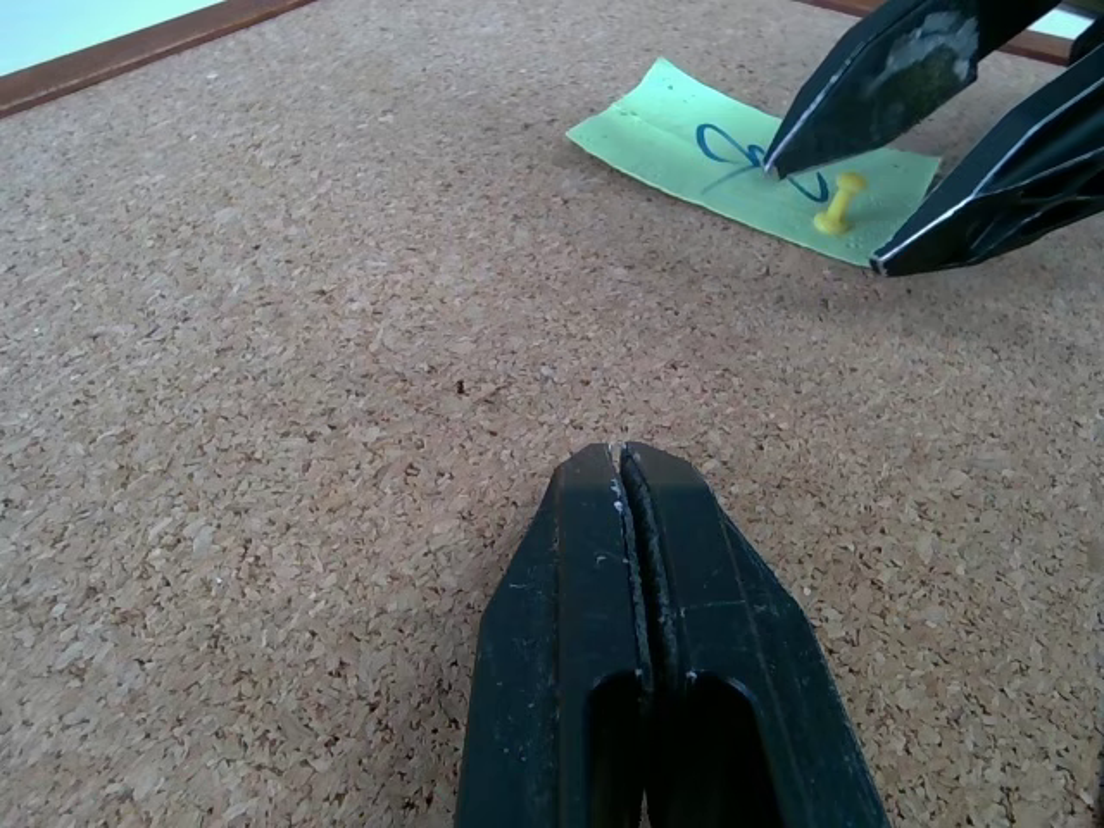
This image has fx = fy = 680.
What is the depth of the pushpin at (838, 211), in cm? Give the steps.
Actual span ≈ 1.5 cm
Edge pixels: (825, 233), (861, 176)
Span in the image = √((861 - 825)² + (233 - 176)²) = 67 px
Depth = focal length × actual span / span in the image = 680 × 1.5 / 67 = 15.2 cm
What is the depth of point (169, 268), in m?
0.139
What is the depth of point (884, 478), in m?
0.113
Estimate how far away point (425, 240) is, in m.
0.148
